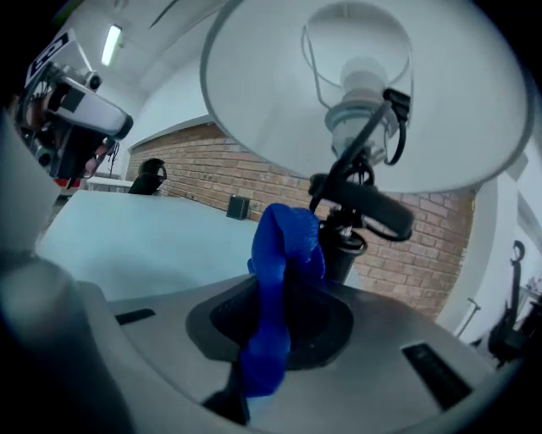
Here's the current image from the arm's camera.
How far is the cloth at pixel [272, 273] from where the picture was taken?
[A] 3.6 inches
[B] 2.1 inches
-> A
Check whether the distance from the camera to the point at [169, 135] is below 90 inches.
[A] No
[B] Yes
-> B
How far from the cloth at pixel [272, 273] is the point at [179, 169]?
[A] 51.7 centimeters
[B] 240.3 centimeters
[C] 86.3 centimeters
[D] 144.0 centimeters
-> D
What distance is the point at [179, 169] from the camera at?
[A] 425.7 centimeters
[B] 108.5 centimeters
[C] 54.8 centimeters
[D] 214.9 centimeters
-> B
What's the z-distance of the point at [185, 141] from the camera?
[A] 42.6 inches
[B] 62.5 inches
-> A
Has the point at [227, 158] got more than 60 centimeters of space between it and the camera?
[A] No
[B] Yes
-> B
